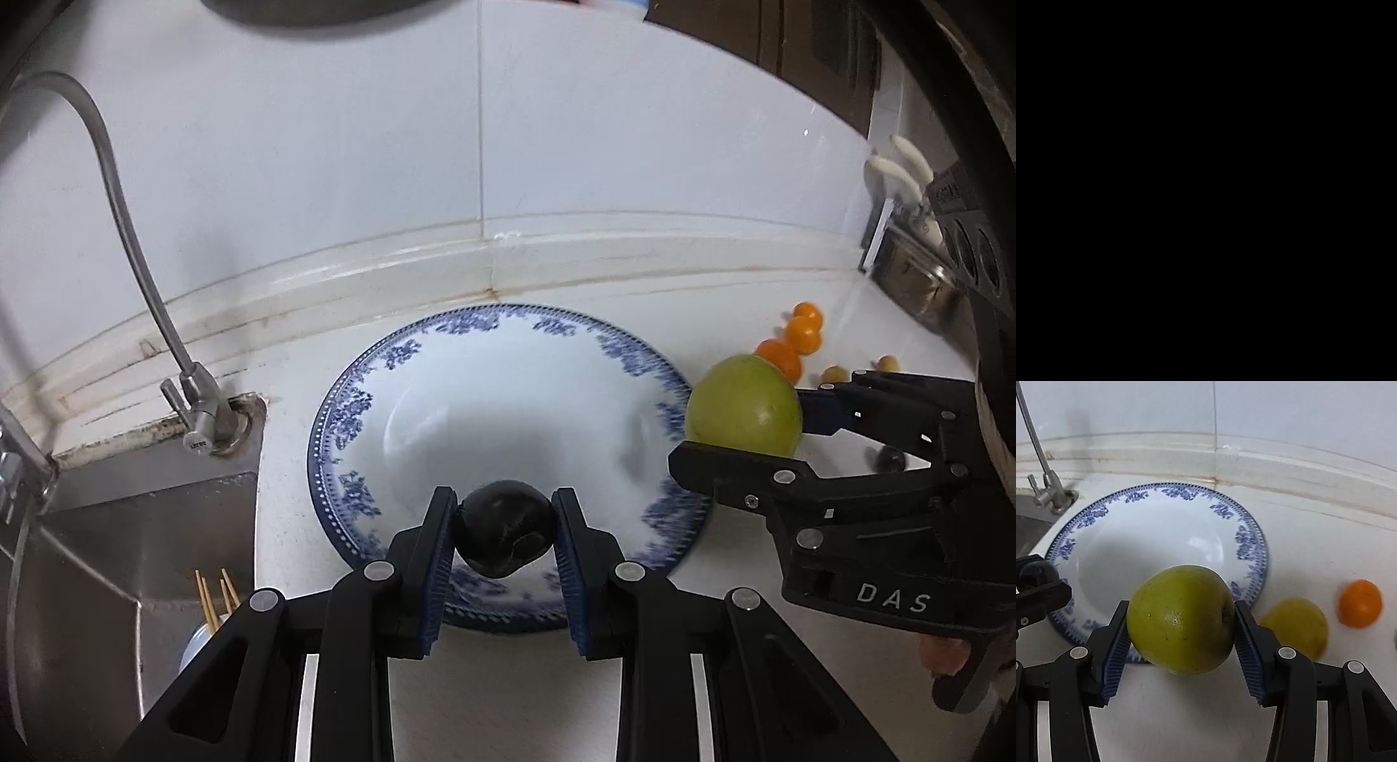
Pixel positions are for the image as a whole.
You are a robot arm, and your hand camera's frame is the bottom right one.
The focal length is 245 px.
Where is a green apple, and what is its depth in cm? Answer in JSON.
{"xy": [1181, 618], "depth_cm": 8.8}
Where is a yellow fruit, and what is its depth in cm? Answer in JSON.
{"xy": [1297, 626], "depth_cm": 12.7}
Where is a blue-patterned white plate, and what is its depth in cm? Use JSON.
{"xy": [1163, 529], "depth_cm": 25.2}
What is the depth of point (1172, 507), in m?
0.275
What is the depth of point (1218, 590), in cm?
9.9
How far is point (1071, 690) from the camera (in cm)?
5.7
